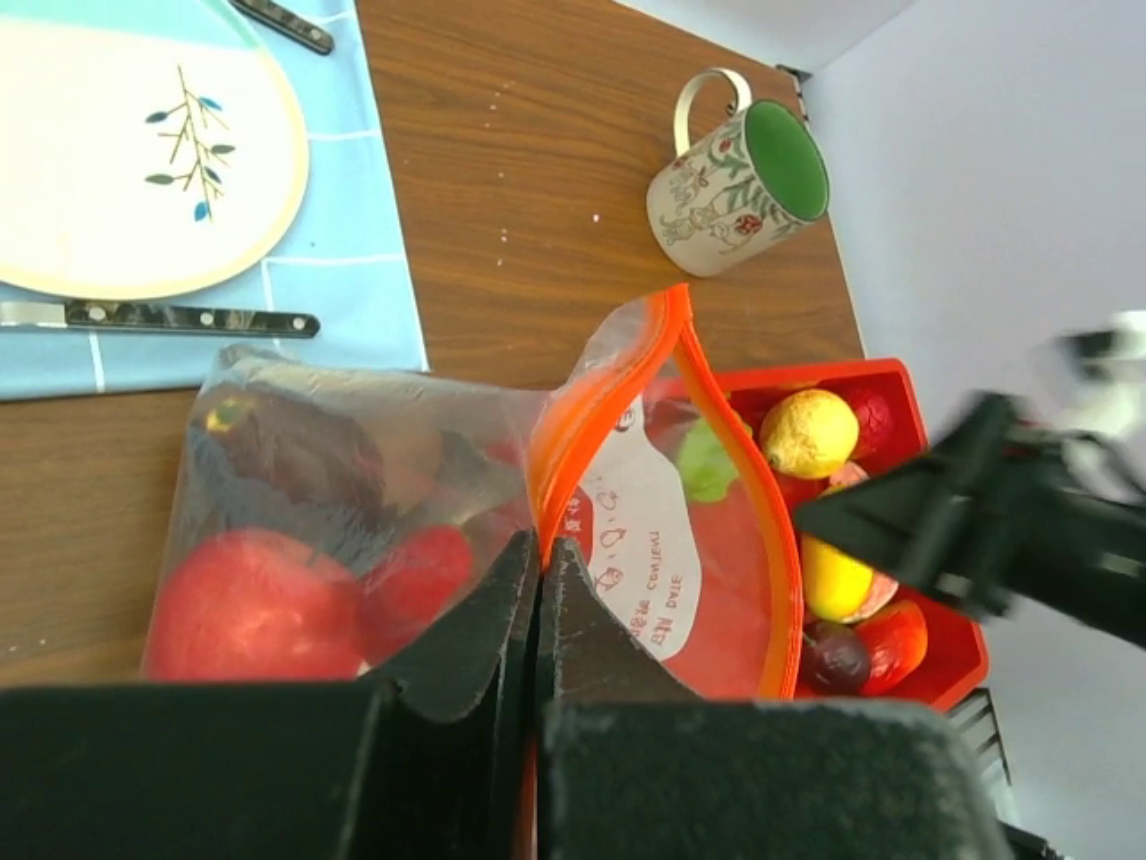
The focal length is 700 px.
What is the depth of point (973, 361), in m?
0.72
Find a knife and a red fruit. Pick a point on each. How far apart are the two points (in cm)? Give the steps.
Knife: pixel (18, 314), depth ≈ 30.6 cm
Red fruit: pixel (256, 608), depth ≈ 24.2 cm
Offset across the image ≈ 17.8 cm
Depth offset = 30.6 - 24.2 = 6.4 cm
Total distance = sqrt(offset across the image^2 + depth offset^2) = sqrt(17.8^2 + 6.4^2) = 18.9 cm
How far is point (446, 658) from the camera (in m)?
0.08
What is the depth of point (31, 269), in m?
0.31
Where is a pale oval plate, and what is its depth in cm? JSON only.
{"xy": [153, 142], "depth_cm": 35.4}
